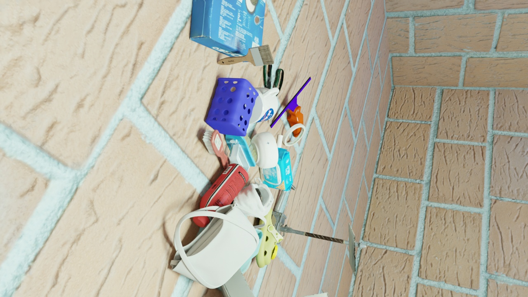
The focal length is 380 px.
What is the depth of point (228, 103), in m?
0.854
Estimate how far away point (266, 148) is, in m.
1.034
